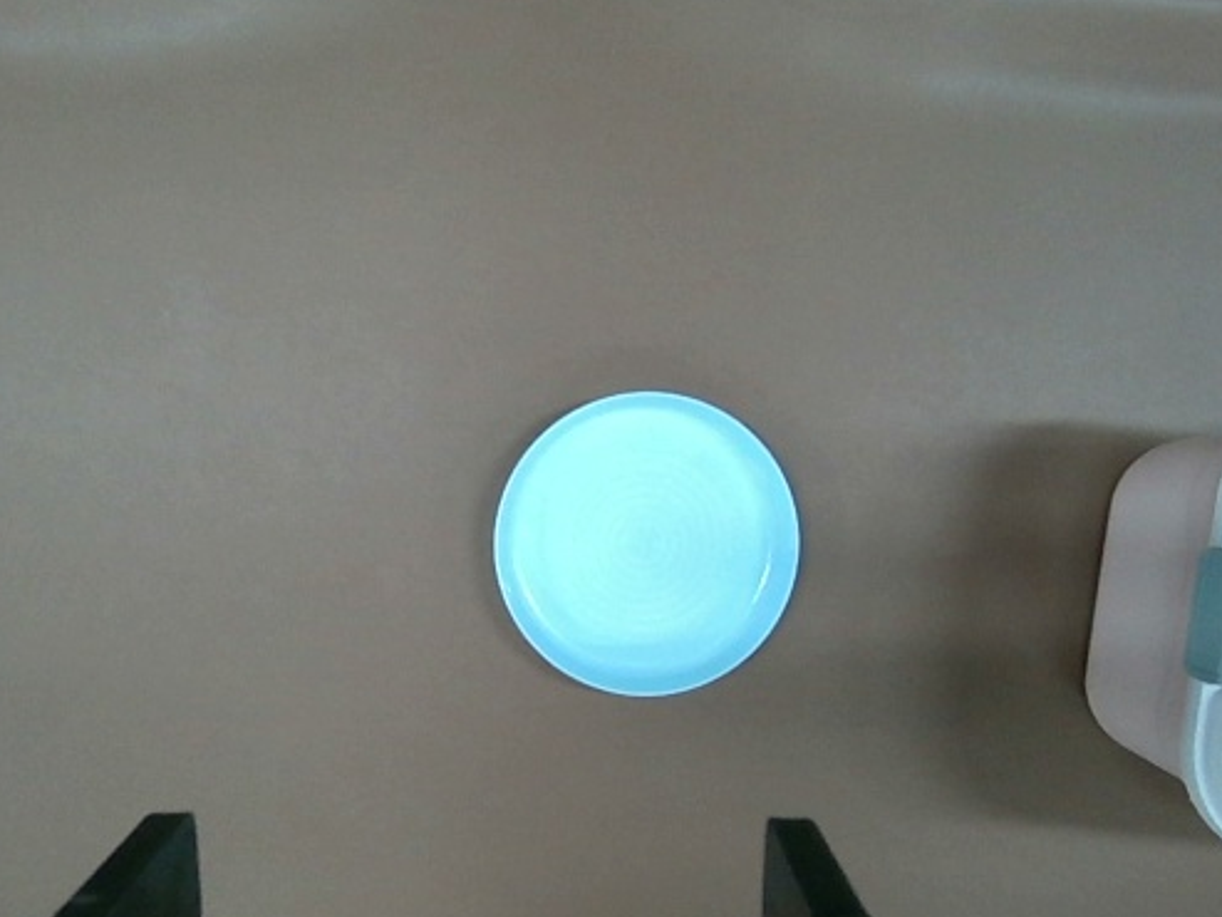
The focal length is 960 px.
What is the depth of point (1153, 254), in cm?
60.3
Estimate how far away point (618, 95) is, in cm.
59.4
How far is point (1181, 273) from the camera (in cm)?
60.3
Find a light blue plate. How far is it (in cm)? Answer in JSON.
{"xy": [645, 529], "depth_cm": 60.0}
